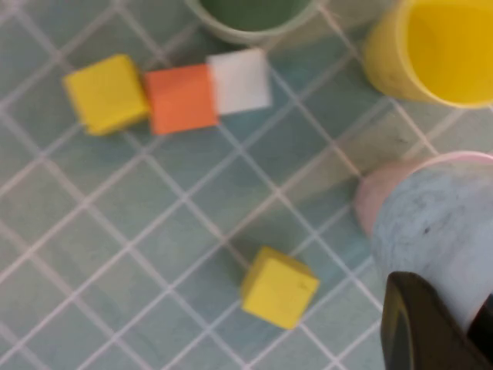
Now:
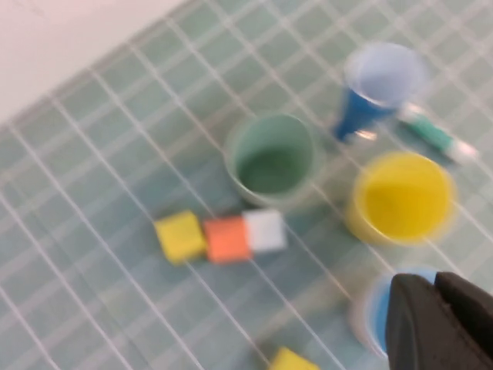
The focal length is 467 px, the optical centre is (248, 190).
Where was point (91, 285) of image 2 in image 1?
out of view
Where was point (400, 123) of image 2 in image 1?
out of view
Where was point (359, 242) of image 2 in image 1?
[381, 97]
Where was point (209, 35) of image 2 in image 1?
out of view
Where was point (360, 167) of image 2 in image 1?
out of view
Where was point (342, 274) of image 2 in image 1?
[352, 144]
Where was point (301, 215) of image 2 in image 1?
[297, 56]
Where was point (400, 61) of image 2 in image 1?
out of view
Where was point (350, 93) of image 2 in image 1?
out of view
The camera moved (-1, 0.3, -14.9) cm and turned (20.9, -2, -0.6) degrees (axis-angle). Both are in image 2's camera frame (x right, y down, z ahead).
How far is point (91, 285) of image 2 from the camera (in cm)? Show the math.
Match in image 1: out of view, so can't triangulate
Estimated depth ≈ 44.1 cm
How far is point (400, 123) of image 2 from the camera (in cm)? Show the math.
Match in image 1: out of view, so can't triangulate
Estimated depth ≈ 50.0 cm
